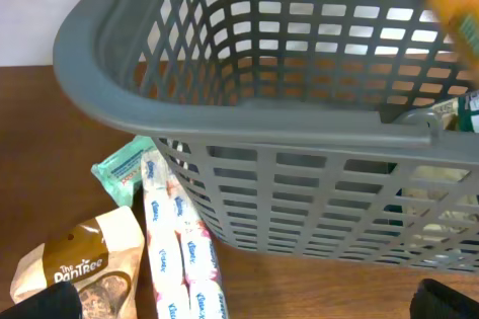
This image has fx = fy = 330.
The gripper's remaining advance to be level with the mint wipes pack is 11.9 inches.
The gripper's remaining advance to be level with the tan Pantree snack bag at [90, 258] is 8.4 inches.
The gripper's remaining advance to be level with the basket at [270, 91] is 16.1 inches.
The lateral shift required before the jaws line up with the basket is 0.9 inches right.
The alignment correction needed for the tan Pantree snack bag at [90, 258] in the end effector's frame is 7.0 inches left and 6.2 inches down.
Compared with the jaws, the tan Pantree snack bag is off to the left.
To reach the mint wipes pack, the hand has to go left.
